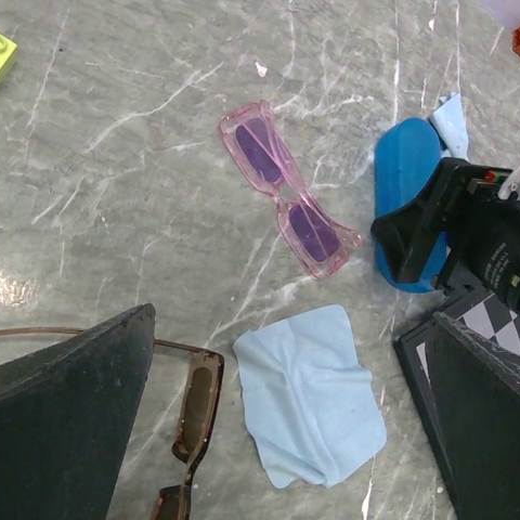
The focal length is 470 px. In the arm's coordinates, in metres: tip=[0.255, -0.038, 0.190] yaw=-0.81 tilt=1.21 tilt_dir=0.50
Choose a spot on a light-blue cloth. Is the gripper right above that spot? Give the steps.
Light-blue cloth: pixel (313, 416)
Spot straight below the gripper: (135, 345)
Gap right in the image ~ 0.137 m
Gap up in the image ~ -0.048 m
Image right, in the arm's axes = (cos(yaw), sin(yaw)) = (cos(-0.81), sin(-0.81)) = (0.689, -0.724)
Image up, in the arm's axes = (-sin(yaw), cos(yaw)) = (0.724, 0.689)
Move = gap right * image right + gap up * image up = 0.137 * (0.689, -0.724) + (-0.048) * (0.724, 0.689) = (0.060, -0.132) m
Target = tip + move = (0.255, -0.038) + (0.060, -0.132) = (0.315, -0.170) m
Length of the move = sqrt(0.060**2 + (-0.132)**2) = 0.145 m
Lined up (within 0.02 m)? 0.145 >= 0.02, so no
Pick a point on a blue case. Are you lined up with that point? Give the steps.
Blue case: pixel (408, 143)
Spot straight below the gripper: (135, 345)
Gap right in the image ~ 0.210 m
Gap up in the image ~ 0.186 m
Image right, in the arm's axes = (cos(yaw), sin(yaw)) = (cos(-0.81), sin(-0.81)) = (0.689, -0.724)
Image up, in the arm's axes = (-sin(yaw), cos(yaw)) = (0.724, 0.689)
Move = gap right * image right + gap up * image up = 0.210 * (0.689, -0.724) + 0.186 * (0.724, 0.689) = (0.279, -0.024) m
Target = tip + move = (0.255, -0.038) + (0.279, -0.024) = (0.534, -0.062) m
Length of the move = sqrt(0.279**2 + (-0.024)**2) = 0.280 m
Lined up (within 0.02 m)? 0.280 >= 0.02, so no
